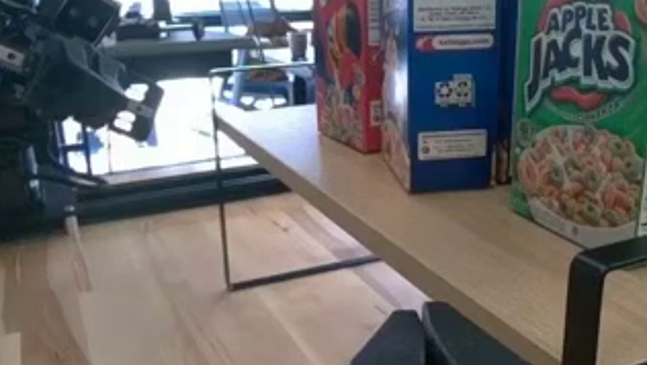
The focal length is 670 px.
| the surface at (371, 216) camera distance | 29.0 centimeters. |
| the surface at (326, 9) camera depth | 40.4 centimeters. |
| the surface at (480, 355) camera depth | 8.1 centimeters. |
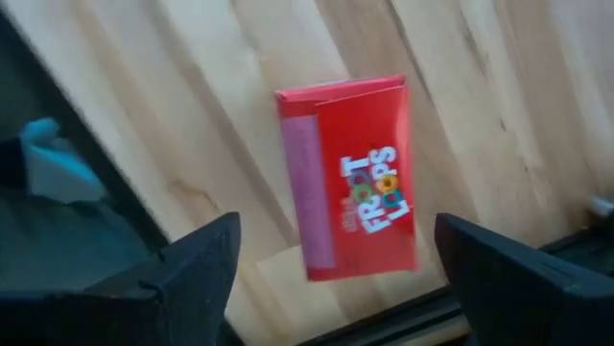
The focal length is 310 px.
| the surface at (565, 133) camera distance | 21.5 centimeters. |
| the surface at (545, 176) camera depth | 22.5 centimeters. |
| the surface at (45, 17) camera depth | 20.9 centimeters. |
